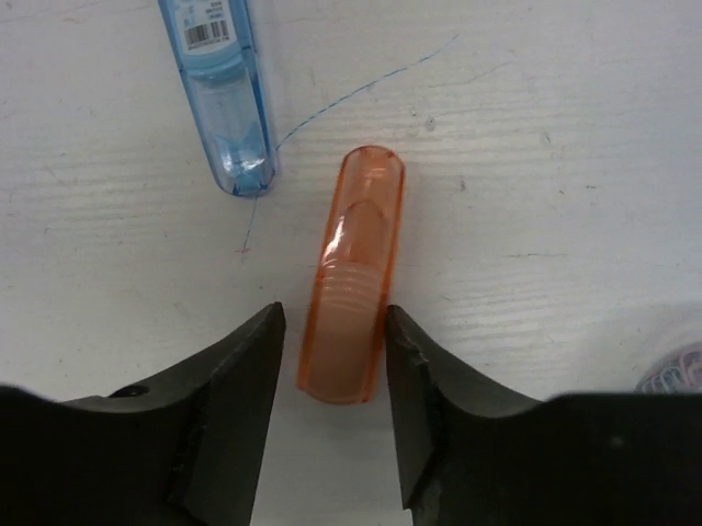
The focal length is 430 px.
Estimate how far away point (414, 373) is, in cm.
9.2
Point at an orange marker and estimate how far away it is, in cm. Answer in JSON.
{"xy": [342, 344], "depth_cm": 14.2}
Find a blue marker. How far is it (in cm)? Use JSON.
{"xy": [211, 33], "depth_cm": 12.7}
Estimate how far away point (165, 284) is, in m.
0.155
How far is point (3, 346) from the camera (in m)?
0.164
